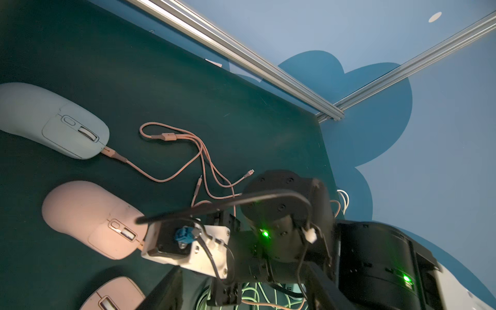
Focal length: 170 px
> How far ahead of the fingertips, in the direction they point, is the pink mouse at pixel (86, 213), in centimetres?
About 7.6 centimetres
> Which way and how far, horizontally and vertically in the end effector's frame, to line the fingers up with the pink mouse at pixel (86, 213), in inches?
Left 6.4 inches / down 1.2 inches
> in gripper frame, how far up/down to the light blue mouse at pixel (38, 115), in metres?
Up 0.051 metres
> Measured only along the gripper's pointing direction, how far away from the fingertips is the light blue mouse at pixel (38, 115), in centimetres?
About 13.1 centimetres
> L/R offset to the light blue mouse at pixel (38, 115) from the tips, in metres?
Left 0.225 metres
